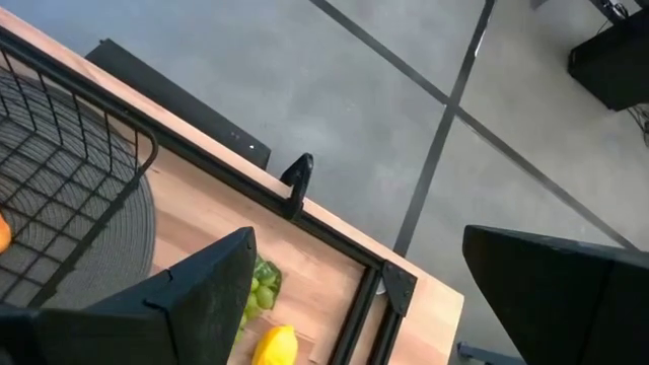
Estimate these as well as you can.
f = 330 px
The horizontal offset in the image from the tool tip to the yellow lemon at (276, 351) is 2.9 inches to the left.
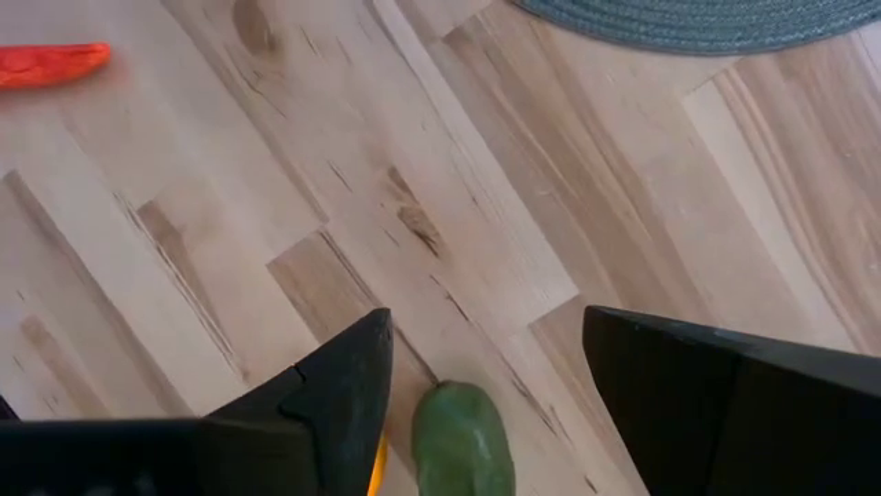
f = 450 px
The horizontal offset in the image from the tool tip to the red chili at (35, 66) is 8.6 inches to the left.
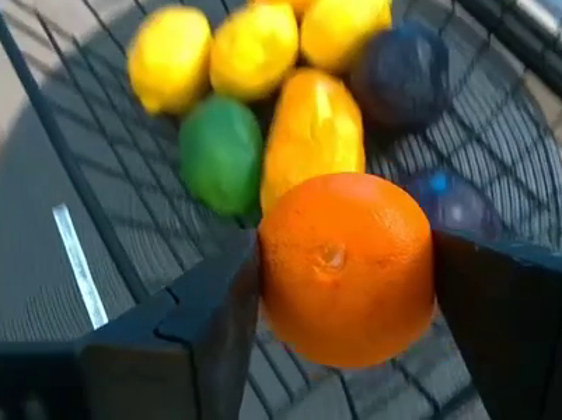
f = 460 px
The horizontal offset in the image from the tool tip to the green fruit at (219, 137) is 2.3 inches to the left.
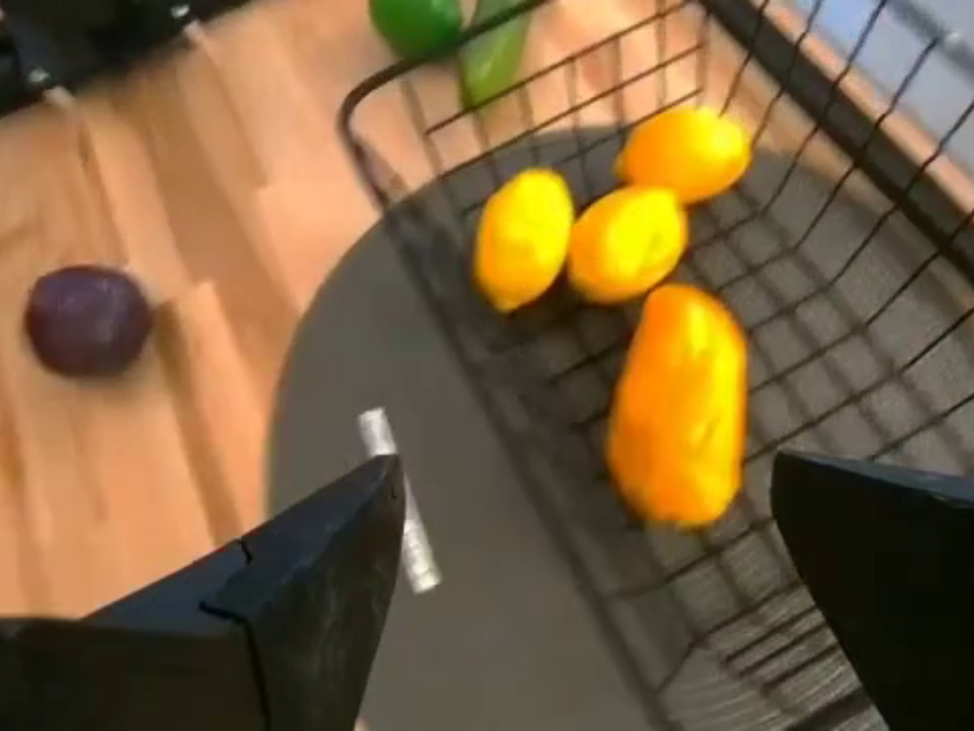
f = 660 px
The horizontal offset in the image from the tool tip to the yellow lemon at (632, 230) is 1.5 inches to the right.
